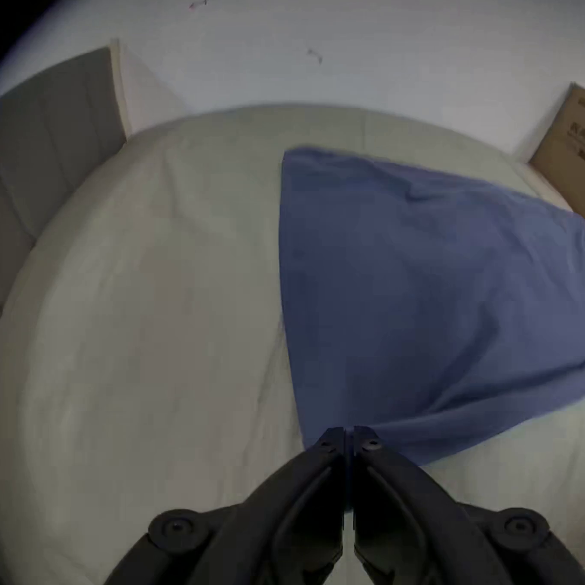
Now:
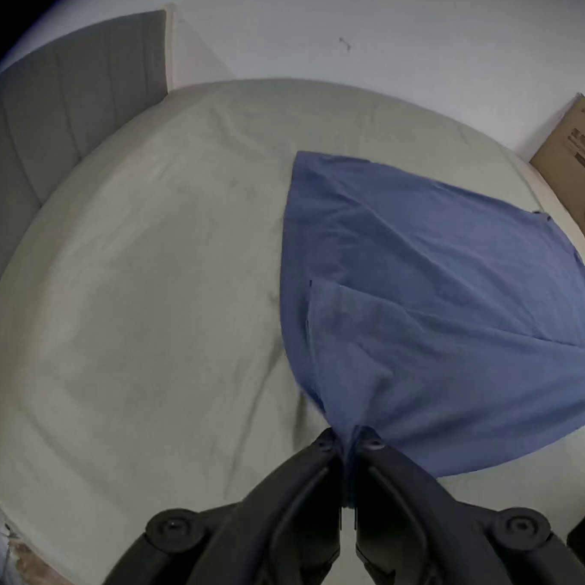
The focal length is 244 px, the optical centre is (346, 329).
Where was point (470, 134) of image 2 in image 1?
[470, 145]
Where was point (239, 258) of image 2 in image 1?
[221, 462]
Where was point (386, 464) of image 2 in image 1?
on the gripper
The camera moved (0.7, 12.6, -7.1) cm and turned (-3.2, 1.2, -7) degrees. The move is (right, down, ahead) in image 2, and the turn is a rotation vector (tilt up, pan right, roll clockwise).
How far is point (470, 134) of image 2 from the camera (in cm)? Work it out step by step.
In image 1: (470, 145)
Lens distortion: too large to triangulate
Depth by eye ≈ 58.0 cm
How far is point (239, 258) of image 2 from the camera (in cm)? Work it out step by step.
In image 1: (221, 462)
Lens distortion: too large to triangulate
Depth by eye ≈ 19.5 cm
